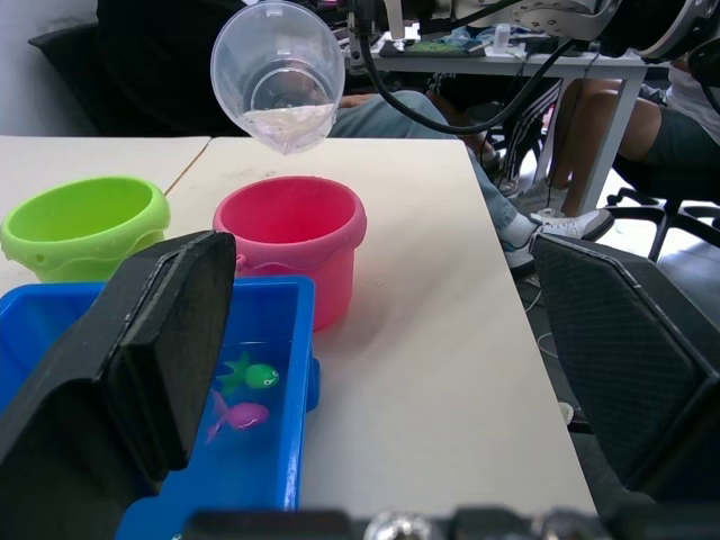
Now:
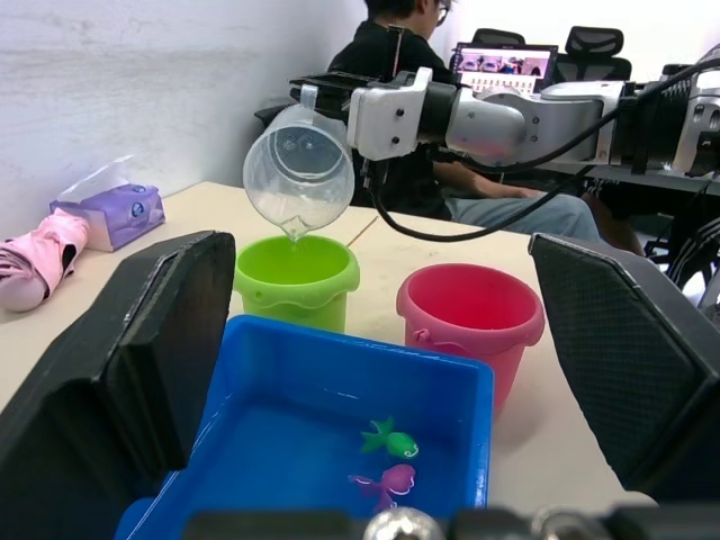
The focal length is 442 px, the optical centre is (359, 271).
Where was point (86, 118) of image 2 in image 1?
out of view
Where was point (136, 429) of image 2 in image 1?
on the gripper
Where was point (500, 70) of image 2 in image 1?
out of view
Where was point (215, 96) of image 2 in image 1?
out of view
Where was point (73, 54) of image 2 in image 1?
out of view
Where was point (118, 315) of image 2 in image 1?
on the gripper
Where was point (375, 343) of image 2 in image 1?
hidden
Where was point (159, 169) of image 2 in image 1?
out of view
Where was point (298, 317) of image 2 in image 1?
[101, 273]
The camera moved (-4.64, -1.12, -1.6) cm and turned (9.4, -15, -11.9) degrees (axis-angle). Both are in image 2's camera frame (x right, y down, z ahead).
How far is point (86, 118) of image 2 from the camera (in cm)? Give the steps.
Same point in image 1: out of view, so can't triangulate
Depth by eye ~ 66.4 cm
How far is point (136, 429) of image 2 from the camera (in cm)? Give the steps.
Same point in image 1: it moves with the camera, so can't triangulate
Depth by eye ~ 6.1 cm
